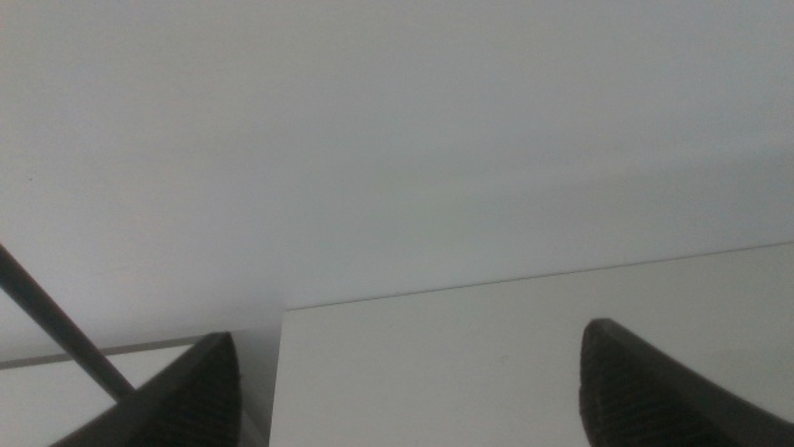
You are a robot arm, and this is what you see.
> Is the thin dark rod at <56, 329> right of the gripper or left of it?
left
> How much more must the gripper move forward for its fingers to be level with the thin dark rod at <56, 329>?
30.0cm
